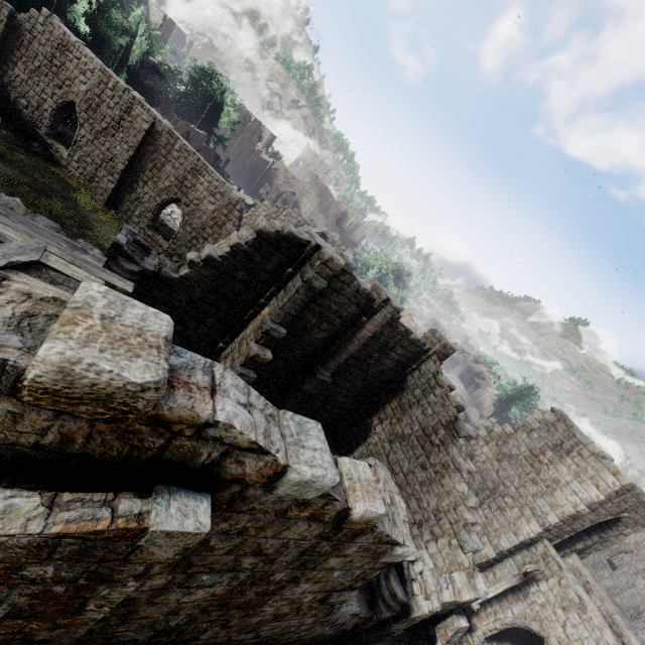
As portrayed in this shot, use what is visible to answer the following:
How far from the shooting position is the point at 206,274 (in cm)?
1162

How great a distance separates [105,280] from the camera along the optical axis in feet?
18.2

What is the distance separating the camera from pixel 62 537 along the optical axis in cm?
205

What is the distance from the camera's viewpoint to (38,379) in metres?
1.68

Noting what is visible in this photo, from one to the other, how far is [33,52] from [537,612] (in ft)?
128

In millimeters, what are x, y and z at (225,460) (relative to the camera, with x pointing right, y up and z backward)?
(-805, -1138, -2668)

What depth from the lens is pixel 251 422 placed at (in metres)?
2.73

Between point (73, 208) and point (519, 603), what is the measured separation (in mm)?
29979

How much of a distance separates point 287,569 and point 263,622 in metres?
2.67

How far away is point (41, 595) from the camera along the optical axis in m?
2.43

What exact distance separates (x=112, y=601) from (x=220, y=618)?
353cm

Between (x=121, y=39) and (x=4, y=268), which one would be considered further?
(x=121, y=39)

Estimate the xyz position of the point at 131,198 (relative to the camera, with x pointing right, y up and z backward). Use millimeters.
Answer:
(-12214, 7960, -20625)

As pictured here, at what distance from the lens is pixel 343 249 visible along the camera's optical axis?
38812mm

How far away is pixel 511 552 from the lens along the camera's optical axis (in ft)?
50.6

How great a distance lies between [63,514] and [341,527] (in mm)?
3084

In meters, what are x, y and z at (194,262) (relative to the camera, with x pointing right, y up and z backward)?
(-4.49, 2.09, -11.26)

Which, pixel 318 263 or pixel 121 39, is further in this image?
pixel 121 39

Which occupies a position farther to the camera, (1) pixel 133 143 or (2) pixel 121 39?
(2) pixel 121 39

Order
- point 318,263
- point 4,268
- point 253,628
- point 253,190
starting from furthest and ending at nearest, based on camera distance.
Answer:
1. point 253,190
2. point 318,263
3. point 253,628
4. point 4,268

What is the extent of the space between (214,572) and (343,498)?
6.38 ft

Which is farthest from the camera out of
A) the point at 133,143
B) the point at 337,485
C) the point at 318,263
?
the point at 133,143

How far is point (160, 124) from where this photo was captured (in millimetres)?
19125
